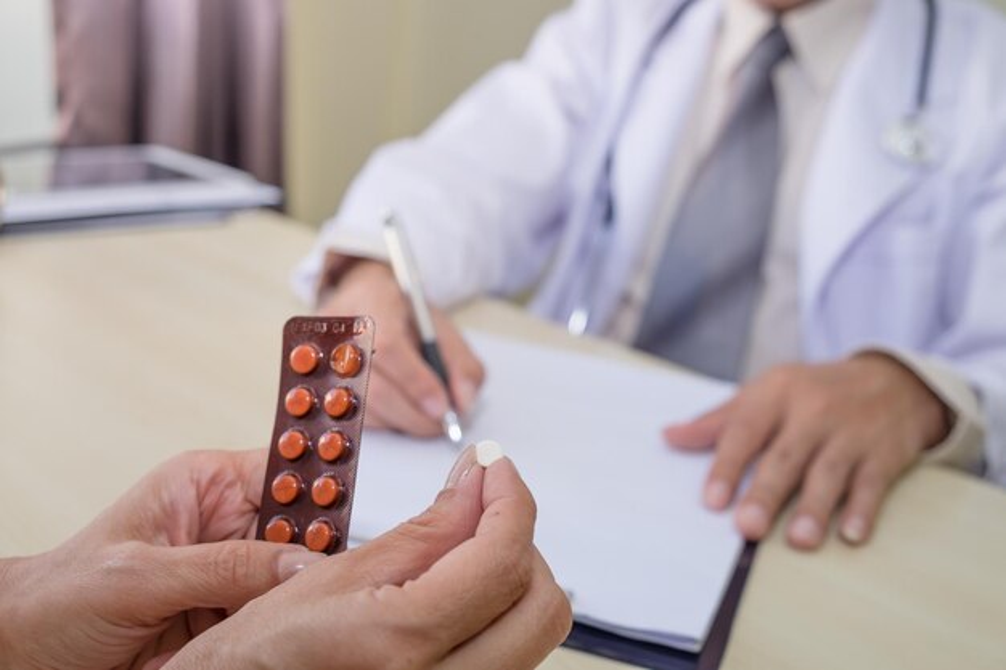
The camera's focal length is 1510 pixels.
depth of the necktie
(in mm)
Maybe 1152 millimeters.
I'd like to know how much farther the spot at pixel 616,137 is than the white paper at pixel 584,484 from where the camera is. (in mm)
494 millimeters.
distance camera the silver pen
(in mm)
Depth: 883 millimeters.
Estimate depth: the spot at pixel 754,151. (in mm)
Close to 1170 millimeters.
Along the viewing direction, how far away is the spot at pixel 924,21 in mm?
1183 millimeters or so.
